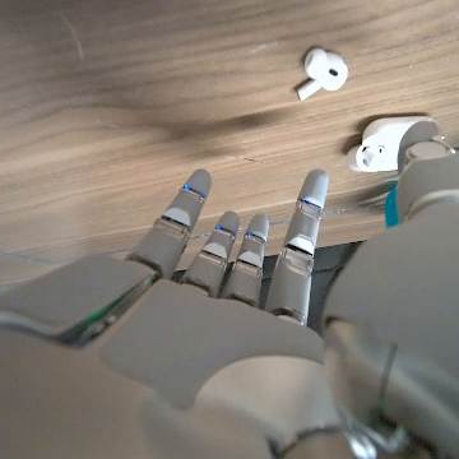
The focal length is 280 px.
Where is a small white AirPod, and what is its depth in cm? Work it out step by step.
Pixel: (323, 70)
Opposite edges: (304, 72), (344, 82)
Size in pixels = sqrt((344 - 304)^2 + (82 - 72)^2) = 41 px
Actual size: about 2.4 cm
Distance = focal length * actual size / size in pixels = 280 * 2.4 / 41 = 16.4 cm
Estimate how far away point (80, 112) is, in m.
0.168
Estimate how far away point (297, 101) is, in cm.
18.5
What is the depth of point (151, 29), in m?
0.128
